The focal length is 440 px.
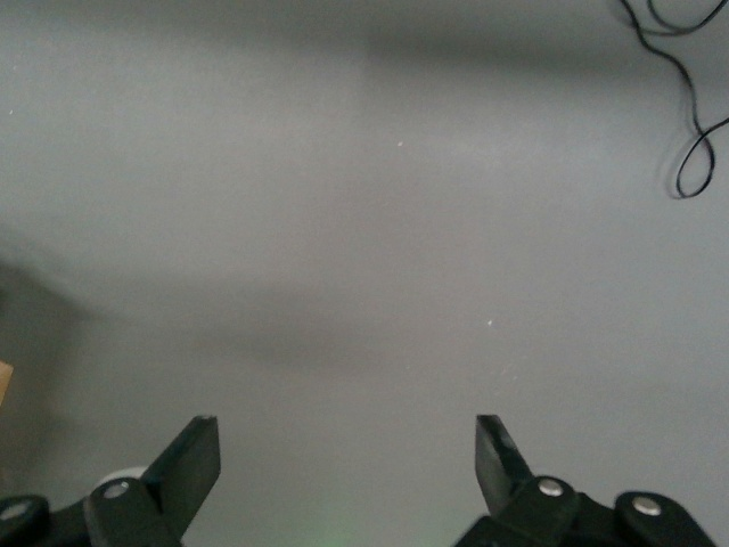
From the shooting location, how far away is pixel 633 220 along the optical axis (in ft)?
1.772

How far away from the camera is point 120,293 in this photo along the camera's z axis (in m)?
0.615

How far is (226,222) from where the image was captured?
582 mm

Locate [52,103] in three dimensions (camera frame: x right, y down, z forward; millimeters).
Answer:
(-409, -224, 568)

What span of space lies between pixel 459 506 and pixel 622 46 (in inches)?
25.17

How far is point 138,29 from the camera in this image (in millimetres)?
540

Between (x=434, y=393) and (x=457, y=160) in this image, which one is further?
(x=434, y=393)

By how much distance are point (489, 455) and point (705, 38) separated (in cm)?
59.6

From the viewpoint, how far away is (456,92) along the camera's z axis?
1.730ft

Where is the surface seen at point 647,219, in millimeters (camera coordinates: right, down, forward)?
(345, -69, 538)

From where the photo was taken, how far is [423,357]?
1.965 feet

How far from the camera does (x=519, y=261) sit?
1.844 feet

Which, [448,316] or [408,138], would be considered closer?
[408,138]

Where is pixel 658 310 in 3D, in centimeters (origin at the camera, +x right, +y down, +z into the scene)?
(37.4, 4.5, 56.0)

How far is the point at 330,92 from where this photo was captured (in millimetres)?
538

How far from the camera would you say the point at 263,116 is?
0.550 m

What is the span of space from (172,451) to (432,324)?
1.593 ft

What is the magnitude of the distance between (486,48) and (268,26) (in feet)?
0.862

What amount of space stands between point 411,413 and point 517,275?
0.239 m

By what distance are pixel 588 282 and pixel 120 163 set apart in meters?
0.628

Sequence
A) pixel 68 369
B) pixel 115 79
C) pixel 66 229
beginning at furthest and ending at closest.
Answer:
1. pixel 68 369
2. pixel 66 229
3. pixel 115 79

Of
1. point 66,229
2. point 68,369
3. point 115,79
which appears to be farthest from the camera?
point 68,369

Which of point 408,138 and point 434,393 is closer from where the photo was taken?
point 408,138
